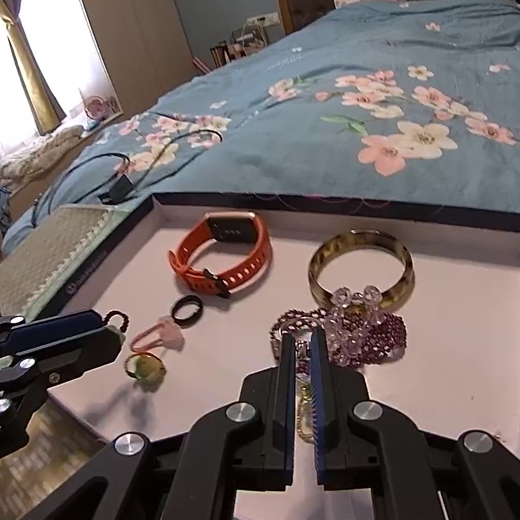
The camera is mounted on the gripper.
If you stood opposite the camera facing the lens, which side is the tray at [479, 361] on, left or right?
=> left
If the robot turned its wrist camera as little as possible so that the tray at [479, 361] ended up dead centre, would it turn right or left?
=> right
